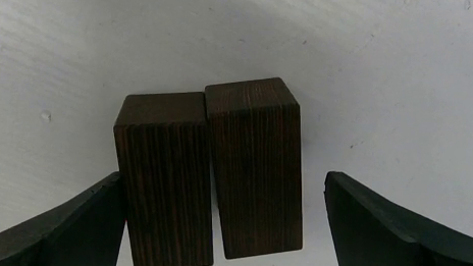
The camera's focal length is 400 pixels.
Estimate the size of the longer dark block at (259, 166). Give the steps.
True size ≈ 6.3 cm
Edges: (250, 82), (269, 253)
Size in pixels = √((269 - 250)² + (253 - 82)²) = 172 px
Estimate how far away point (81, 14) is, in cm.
13.5
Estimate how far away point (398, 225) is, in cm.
9.1
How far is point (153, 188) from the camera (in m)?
0.132
